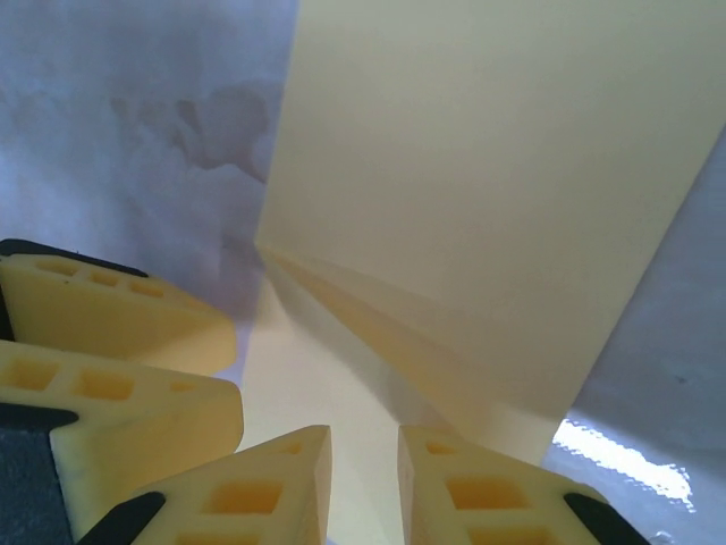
Input: how far is it pixel <267, 234> to pixel <499, 239>
[inches]
Output: Estimated: 2.8 inches.
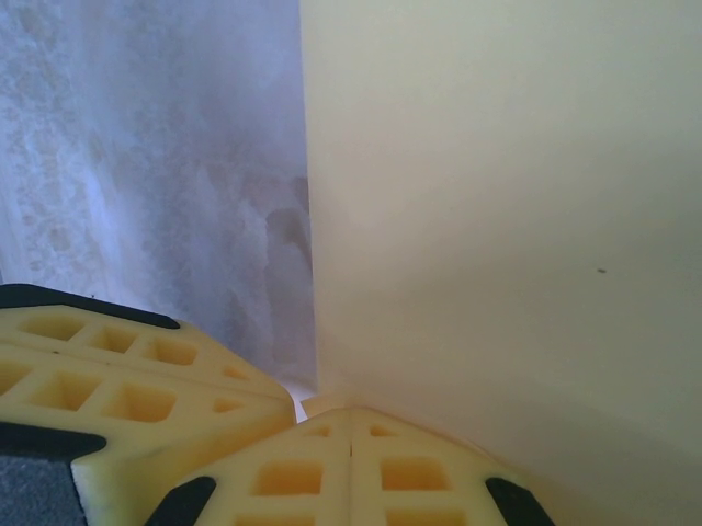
Input: how far is it pixel <113, 123> to pixel <160, 210>
[inches]
Output: Estimated: 1.7 inches.
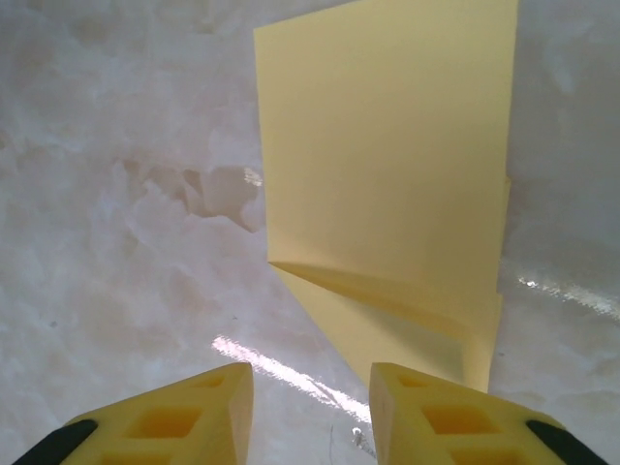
Input: how far is it pixel <100, 361> to pixel <573, 238>
[inches]
Output: Estimated: 9.0 inches.
